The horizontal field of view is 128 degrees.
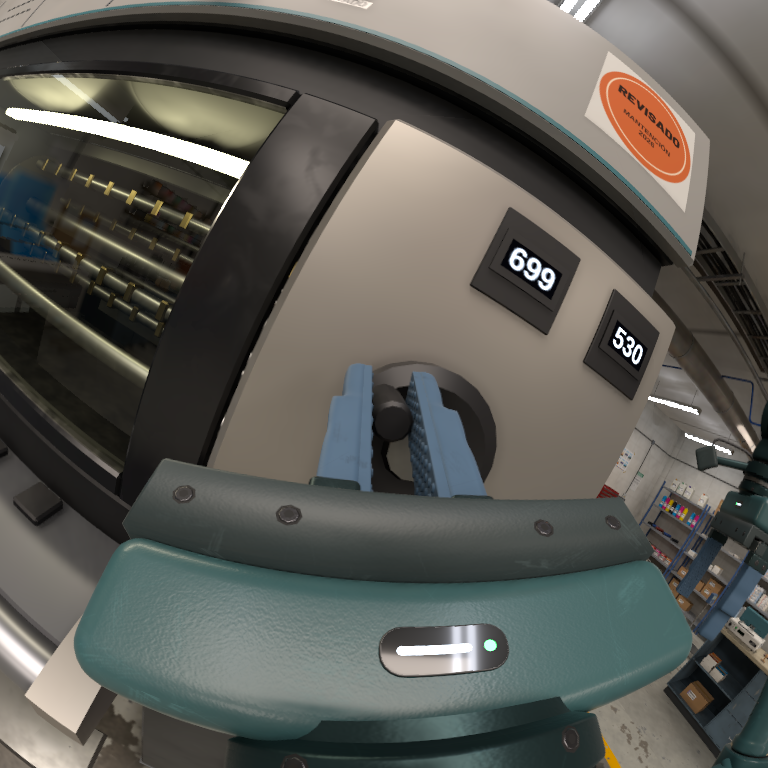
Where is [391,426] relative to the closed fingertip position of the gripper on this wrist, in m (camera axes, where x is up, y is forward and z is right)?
(-0.014, -0.028, 0.001)

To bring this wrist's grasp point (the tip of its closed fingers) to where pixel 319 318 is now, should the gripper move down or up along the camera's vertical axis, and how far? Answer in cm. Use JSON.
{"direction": "up", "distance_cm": 3.9}

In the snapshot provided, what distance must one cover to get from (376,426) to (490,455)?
82 millimetres

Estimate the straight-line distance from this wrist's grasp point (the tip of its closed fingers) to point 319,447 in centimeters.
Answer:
7.3

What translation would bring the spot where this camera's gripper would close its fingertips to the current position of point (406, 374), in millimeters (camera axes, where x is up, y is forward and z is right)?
(6, 12, 9)

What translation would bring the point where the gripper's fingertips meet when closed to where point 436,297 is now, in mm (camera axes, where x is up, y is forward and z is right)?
(51, 40, 28)

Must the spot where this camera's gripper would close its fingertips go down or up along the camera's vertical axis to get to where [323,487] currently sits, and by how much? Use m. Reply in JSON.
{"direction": "down", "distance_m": 0.019}

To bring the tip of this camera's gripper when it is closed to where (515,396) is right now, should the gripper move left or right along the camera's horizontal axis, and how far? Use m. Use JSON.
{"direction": "right", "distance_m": 0.081}

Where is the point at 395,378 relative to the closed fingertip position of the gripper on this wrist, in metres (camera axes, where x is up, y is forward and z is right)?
(0.004, 0.011, 0.003)

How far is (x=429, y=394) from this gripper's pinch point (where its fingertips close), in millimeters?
27

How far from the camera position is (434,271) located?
0.190 meters

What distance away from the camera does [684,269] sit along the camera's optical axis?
1389 mm

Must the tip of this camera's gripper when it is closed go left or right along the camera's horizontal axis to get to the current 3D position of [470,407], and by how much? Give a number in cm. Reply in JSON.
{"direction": "right", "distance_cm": 4.1}

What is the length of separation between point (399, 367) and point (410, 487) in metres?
0.064

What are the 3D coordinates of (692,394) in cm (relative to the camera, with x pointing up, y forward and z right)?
(-16.0, 374.1, 469.4)

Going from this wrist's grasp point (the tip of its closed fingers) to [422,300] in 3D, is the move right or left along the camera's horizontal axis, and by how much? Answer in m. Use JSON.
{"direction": "right", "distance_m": 0.020}

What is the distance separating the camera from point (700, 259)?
51.37 inches

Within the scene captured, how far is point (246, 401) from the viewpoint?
0.194 m

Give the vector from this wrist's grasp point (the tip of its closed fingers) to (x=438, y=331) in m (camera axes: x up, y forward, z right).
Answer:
(0.032, 0.043, 0.029)

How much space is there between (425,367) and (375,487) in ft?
0.219
